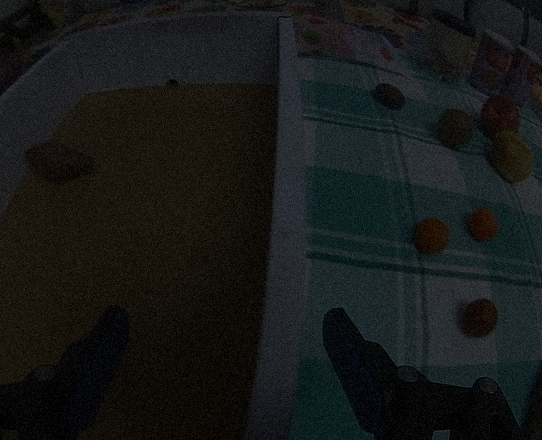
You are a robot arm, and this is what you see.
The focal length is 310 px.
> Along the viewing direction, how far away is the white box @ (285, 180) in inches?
around 5.8 in
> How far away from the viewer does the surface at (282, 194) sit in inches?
around 5.6 in
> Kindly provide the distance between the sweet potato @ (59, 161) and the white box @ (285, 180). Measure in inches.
around 9.5 in
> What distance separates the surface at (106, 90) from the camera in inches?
around 14.4 in
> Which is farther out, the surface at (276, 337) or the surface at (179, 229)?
the surface at (179, 229)
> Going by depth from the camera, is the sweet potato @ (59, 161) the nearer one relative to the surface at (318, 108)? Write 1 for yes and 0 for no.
1
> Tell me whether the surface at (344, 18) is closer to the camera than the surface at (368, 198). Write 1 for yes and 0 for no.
0
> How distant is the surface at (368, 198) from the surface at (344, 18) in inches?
around 32.2 in
